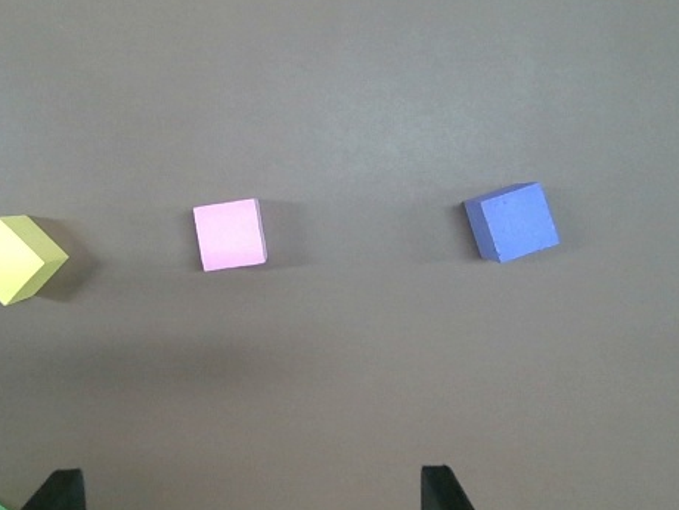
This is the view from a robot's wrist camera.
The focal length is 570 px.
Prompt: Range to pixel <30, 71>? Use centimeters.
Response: 56.3 cm

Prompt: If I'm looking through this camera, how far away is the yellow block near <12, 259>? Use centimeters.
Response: 51.5 cm

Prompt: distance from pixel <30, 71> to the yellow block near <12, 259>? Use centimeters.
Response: 19.8 cm

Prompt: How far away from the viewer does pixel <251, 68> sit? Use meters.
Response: 0.577 m

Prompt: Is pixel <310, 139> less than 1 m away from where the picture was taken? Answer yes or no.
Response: yes

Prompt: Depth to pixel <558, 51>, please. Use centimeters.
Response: 59.2 cm

